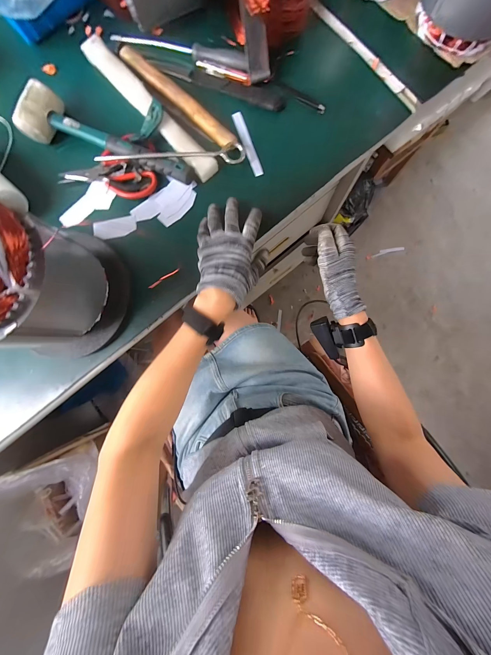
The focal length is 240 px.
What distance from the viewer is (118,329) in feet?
1.22

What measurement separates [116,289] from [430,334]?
1194 millimetres

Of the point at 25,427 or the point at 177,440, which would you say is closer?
the point at 25,427

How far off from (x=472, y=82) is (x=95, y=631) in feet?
3.83

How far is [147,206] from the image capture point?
1.279ft

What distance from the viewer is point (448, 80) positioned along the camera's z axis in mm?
373

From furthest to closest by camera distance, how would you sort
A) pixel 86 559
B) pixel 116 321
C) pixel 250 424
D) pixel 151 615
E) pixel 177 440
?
pixel 177 440, pixel 116 321, pixel 250 424, pixel 86 559, pixel 151 615

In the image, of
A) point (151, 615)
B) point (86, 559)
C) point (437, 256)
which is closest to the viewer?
point (151, 615)

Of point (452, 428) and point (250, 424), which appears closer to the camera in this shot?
point (250, 424)

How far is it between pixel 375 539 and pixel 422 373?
1.12 metres

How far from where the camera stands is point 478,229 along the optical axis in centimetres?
103.2

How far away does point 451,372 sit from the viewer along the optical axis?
105.0 cm

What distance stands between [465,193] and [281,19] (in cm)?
115.1

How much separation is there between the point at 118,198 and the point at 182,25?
0.31 metres

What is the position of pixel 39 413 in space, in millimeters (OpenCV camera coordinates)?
(-321, 134, 378)

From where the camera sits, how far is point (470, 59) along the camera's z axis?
1.200 ft

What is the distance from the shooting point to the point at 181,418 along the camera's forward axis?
0.52 metres

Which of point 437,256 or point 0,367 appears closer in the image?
point 0,367

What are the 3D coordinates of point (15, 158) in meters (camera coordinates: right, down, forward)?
(-0.391, -0.287, 0.412)

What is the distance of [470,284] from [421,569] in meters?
1.23

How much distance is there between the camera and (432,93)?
0.38 metres

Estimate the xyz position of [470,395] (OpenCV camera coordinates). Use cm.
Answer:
(98.2, 29.4, 105.7)

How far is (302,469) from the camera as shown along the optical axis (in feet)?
0.75
